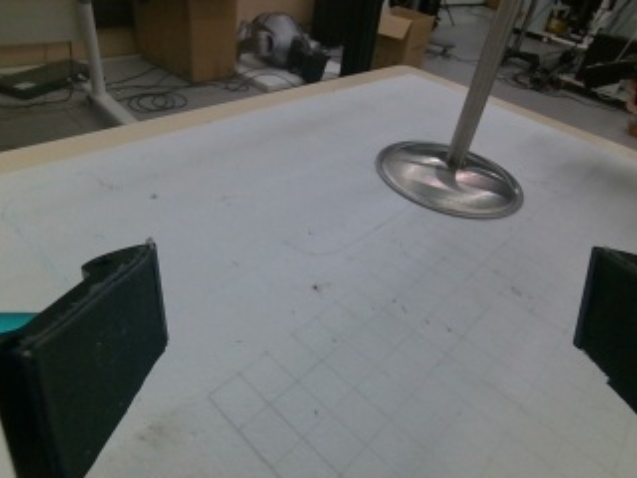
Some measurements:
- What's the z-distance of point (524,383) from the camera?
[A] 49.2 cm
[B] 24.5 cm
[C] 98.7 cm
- B
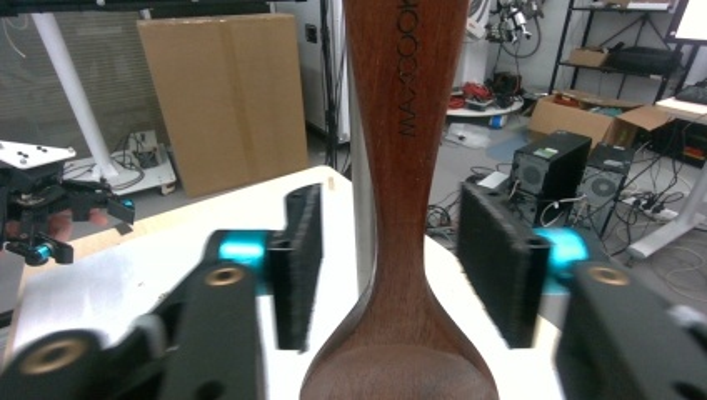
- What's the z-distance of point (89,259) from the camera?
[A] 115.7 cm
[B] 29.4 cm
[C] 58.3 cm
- C
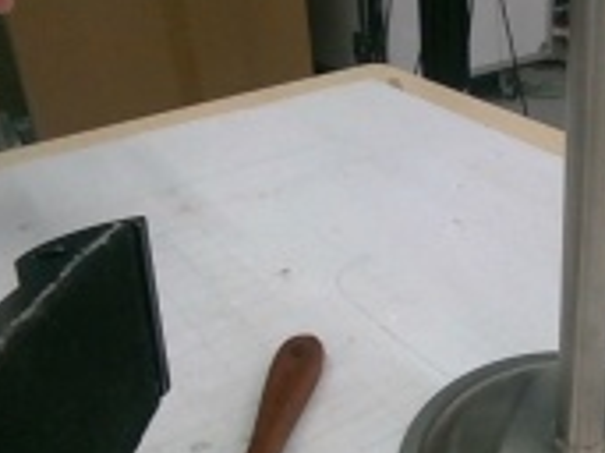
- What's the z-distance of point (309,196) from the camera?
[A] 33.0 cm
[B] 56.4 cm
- B
